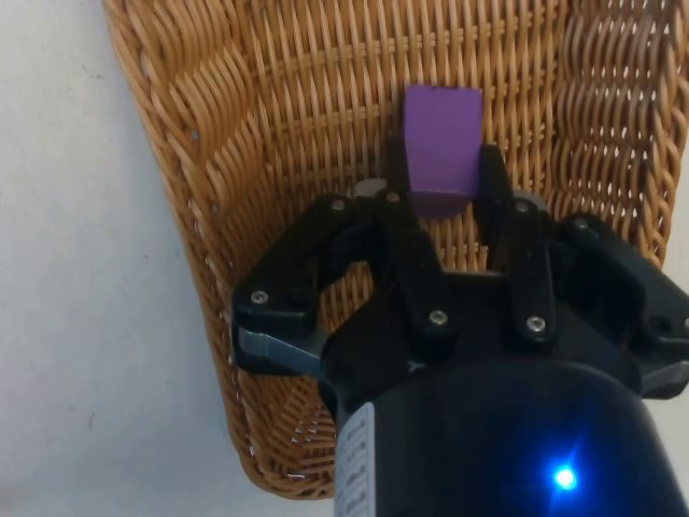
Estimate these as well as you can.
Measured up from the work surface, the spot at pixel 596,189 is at 3.5cm.
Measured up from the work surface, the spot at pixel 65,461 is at 0.0cm.
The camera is 27.4cm above the work surface.
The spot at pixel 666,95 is 6.2cm above the work surface.
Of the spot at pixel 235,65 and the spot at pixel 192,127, the spot at pixel 235,65 is lower.
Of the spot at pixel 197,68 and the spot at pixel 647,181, the spot at pixel 197,68 is lower.
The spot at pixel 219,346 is 6.1cm above the work surface.
